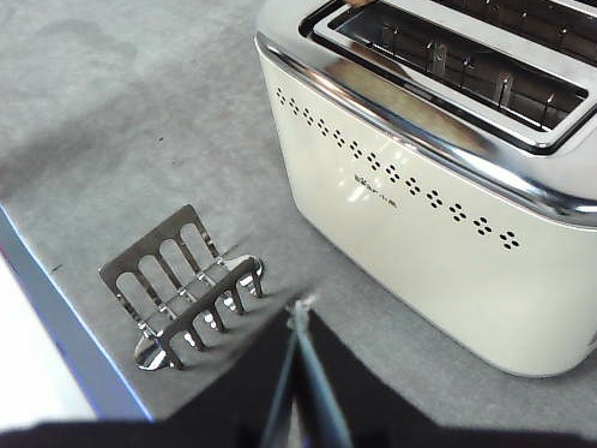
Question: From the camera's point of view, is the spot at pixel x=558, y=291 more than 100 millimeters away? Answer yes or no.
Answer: yes

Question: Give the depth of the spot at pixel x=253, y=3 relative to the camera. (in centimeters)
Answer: Looks like 65.9 centimeters.

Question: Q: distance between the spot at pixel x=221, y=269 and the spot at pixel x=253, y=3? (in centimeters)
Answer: 38.3 centimeters or so.

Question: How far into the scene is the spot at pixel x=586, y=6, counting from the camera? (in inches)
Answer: Depth: 10.9 inches.

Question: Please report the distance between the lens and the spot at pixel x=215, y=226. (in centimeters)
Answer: It's 45.8 centimeters away.

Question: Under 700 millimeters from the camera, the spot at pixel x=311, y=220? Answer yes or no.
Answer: yes

